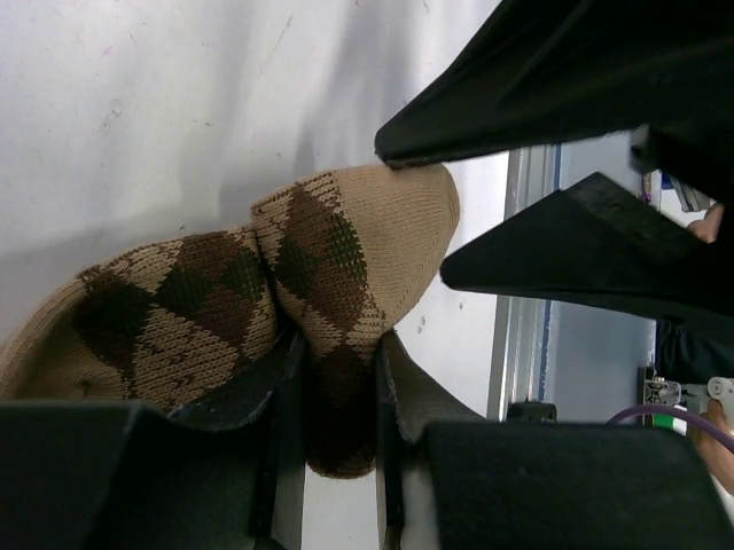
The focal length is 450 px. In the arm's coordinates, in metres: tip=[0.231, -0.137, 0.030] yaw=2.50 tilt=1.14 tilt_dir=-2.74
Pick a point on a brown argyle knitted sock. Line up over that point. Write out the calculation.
Brown argyle knitted sock: at (352, 240)
Where the gripper would land: (296, 325)
Offset right in the image ≈ -0.024 m (measured in the arm's xy plane; from this camera angle, the point appears right of the landing spot)
Offset up in the image ≈ 0.027 m
Image right, in the arm's axes = (cos(yaw), sin(yaw)) = (cos(2.50), sin(2.50)) = (-0.801, 0.598)
Image up, in the arm's axes = (-sin(yaw), cos(yaw)) = (-0.598, -0.801)
Move = offset right × image right + offset up × image up = -0.024 × (-0.801, 0.598) + 0.027 × (-0.598, -0.801) = (0.003, -0.036) m
Goal = tip + move = (0.231, -0.137) + (0.003, -0.036) = (0.234, -0.173) m
Length of the move = √(0.003² + (-0.036)²) = 0.036 m
Already lined up (within 0.02 m)? 0.036 ≥ 0.02, so no
